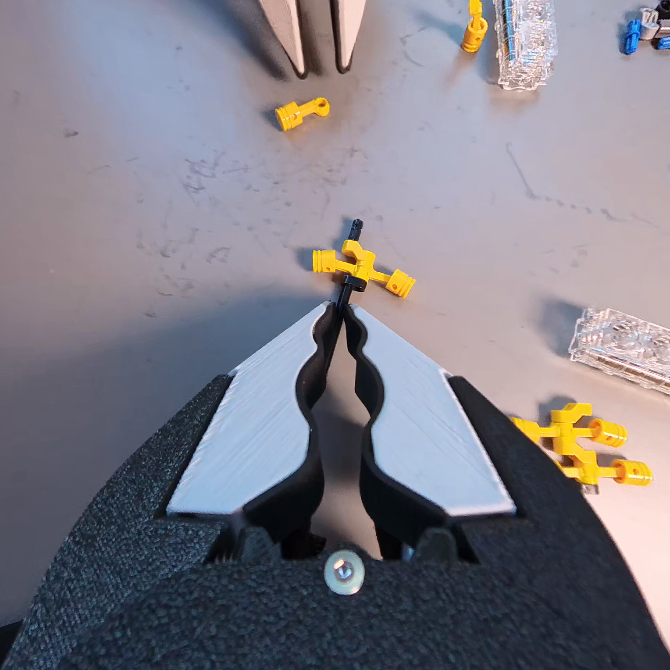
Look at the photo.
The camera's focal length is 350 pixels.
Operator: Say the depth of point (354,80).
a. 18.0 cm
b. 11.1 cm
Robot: a
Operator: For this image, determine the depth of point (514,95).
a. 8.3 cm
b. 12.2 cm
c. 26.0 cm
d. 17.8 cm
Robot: d
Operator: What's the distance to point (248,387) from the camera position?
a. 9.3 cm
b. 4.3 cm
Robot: a
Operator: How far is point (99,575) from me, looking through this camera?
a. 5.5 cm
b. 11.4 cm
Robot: a
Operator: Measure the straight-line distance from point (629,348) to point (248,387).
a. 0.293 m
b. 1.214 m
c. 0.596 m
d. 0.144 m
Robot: d
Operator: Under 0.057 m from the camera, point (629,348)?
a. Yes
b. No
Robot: b
